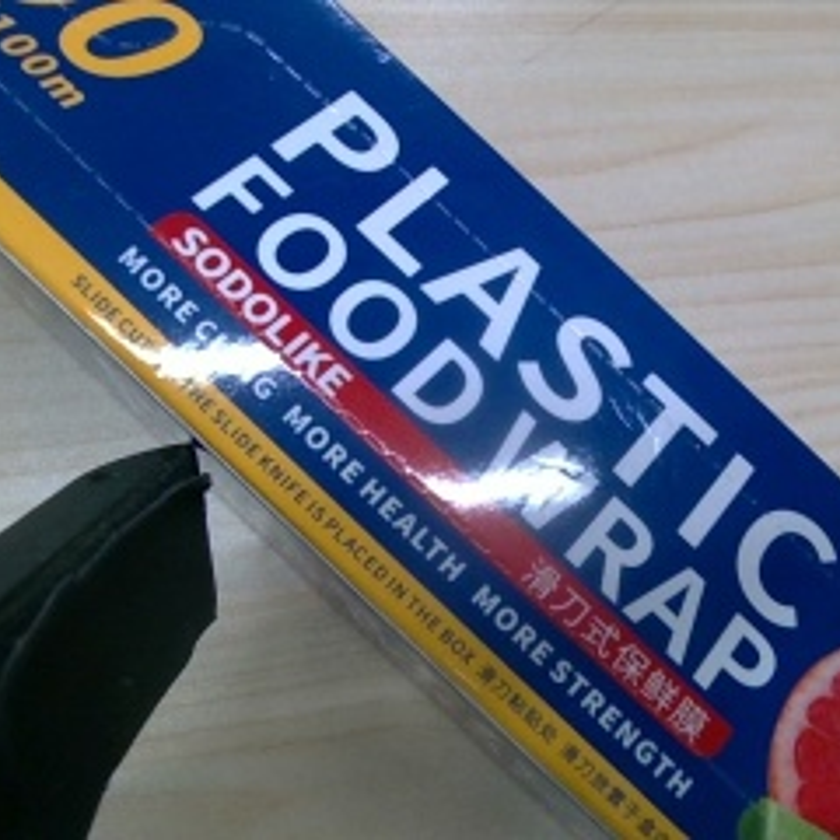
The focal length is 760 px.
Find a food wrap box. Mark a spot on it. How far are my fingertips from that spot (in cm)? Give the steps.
Where the fingertips would meet: at (573, 463), depth ≈ 11.2 cm
Food wrap box: at (593, 533), depth ≈ 8.6 cm
Ahead = object depth - fingertip depth = 8.6 - 11.2 = -2.6 cm
Right of the fingertips ≈ 0.0 cm
Down from the fingertips ≈ 0.6 cm
Distance = √(ahead² + right² + down²) = √((-2.6)² + 0.0² + 0.6²) = 2.7 cm
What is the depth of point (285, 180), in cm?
8.8
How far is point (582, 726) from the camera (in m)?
0.080
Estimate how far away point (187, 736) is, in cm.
11.6
